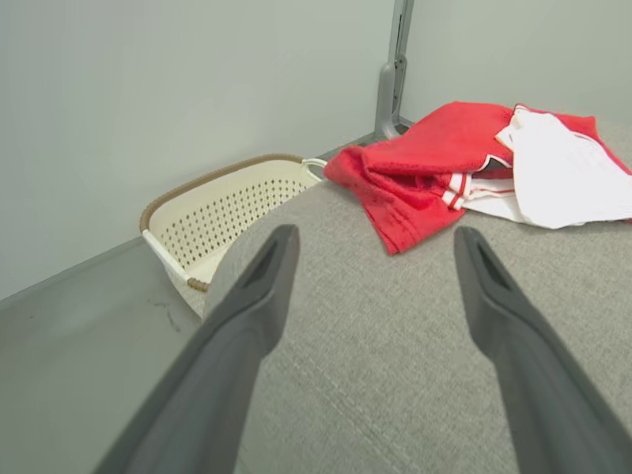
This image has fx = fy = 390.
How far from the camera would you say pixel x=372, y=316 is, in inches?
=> approximately 9.2 in
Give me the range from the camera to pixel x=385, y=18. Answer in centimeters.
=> approximately 77.5 cm
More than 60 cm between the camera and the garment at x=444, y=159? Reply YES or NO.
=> NO
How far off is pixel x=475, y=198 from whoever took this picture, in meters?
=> approximately 0.281 m
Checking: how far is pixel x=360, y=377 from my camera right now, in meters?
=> approximately 0.218 m
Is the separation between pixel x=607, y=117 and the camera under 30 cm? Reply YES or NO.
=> NO
